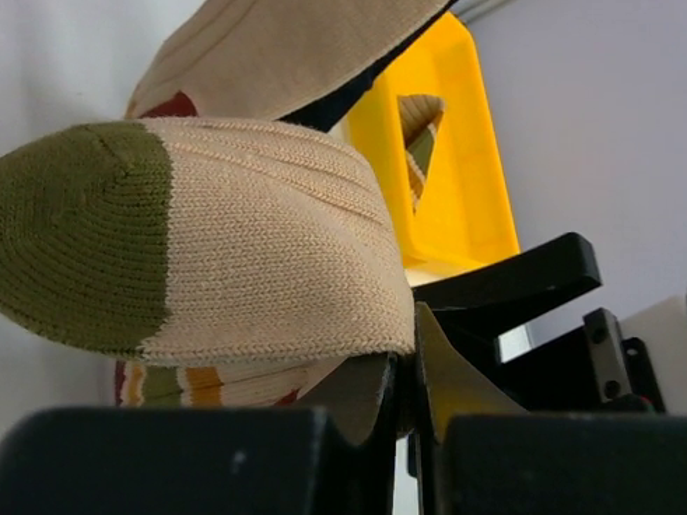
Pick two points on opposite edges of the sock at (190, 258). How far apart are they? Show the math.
Physical span ≈ 5.0 cm
Opposite edges: (190, 119), (190, 365)
Span in the image = 365 − 119 = 246 px
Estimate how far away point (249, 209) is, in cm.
10.3
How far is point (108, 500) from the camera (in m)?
0.03
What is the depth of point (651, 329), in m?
0.18
